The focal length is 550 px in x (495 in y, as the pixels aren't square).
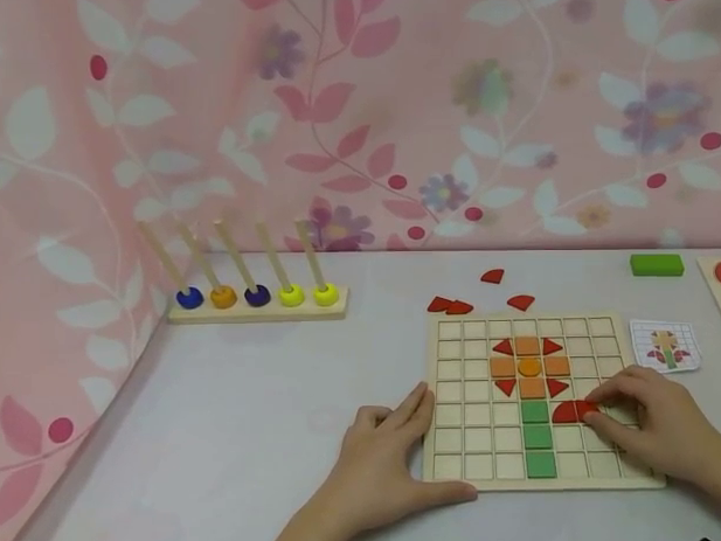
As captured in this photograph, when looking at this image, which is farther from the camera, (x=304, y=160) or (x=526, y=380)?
(x=304, y=160)

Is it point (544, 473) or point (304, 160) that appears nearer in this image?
point (544, 473)

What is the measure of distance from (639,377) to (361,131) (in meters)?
0.413

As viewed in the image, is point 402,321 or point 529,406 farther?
point 402,321

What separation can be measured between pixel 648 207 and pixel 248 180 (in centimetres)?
50.5

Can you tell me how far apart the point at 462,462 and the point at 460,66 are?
44.2 cm

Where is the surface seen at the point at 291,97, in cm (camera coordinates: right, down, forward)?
(-7.4, -21.2, 61.8)

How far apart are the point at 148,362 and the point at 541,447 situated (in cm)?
45.1

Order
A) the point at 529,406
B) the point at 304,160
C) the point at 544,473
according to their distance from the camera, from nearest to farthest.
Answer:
the point at 544,473 → the point at 529,406 → the point at 304,160

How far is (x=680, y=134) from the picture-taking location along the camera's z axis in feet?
1.880

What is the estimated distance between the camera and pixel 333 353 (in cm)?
63.7

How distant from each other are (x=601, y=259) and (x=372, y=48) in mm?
398

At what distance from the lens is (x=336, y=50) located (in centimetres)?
55.7

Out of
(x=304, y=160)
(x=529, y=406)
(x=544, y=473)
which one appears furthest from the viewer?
(x=304, y=160)

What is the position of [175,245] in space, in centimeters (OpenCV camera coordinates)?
(-21.6, -3.3, 69.8)

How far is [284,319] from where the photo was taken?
2.285ft

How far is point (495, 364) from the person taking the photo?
0.584 metres

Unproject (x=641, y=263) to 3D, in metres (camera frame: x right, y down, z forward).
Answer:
(0.355, -0.009, 0.645)

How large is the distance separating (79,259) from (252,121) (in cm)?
25.6

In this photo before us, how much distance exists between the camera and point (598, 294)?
2.058 ft

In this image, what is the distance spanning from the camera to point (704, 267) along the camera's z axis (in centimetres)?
62.5

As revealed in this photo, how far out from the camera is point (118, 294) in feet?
1.940

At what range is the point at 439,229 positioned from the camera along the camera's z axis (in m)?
0.735
